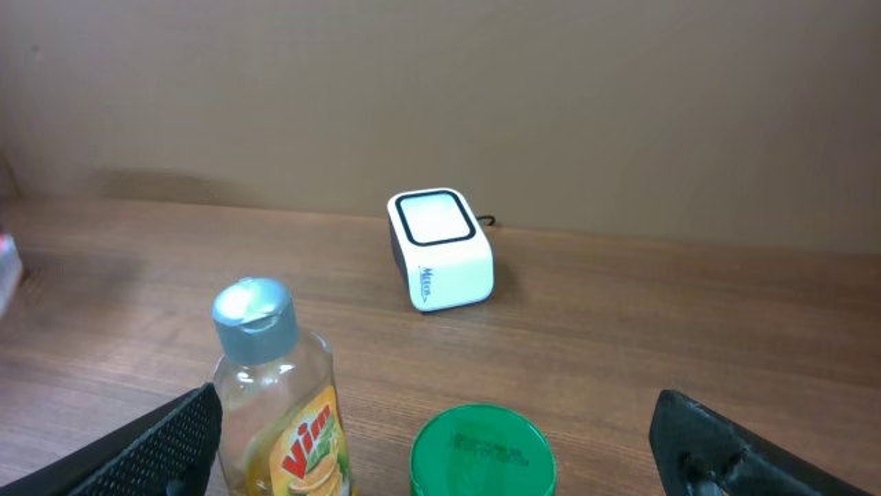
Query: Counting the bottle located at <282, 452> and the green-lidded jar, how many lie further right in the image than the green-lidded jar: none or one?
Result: None.
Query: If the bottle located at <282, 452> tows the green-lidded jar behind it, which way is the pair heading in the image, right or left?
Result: Left.
